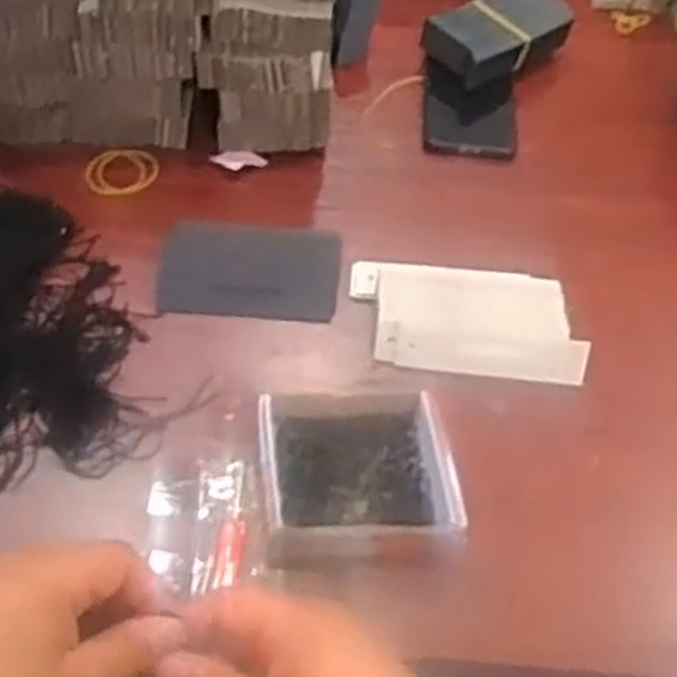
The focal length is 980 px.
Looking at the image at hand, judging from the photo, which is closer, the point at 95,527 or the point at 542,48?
the point at 95,527

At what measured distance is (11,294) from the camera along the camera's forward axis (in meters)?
0.68

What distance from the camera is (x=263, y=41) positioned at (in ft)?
2.36

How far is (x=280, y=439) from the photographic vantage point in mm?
631

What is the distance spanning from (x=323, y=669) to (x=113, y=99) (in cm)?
51.7

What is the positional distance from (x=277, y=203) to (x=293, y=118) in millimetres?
68

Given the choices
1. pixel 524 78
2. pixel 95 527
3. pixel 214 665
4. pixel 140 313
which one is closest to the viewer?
pixel 214 665

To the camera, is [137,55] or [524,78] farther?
[524,78]

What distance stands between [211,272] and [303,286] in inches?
2.64

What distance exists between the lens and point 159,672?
15.88 inches

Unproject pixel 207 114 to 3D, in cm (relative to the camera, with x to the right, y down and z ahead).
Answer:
(-10.7, -18.3, 78.6)

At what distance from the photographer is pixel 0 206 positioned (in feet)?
2.39

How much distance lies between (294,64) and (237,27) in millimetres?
52

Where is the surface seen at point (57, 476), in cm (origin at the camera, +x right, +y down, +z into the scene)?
(-17.7, 8.6, 60.6)

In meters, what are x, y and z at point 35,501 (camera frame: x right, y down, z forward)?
(-0.186, 0.100, 0.594)

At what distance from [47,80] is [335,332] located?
1.011 feet

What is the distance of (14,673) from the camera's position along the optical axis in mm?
346

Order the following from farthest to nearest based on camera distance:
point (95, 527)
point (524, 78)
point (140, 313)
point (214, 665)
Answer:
point (524, 78) > point (140, 313) > point (95, 527) > point (214, 665)

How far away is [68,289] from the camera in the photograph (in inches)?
27.22

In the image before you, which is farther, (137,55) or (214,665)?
(137,55)

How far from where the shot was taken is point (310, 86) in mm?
753

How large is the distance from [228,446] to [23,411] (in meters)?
0.14

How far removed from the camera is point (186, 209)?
76.6cm
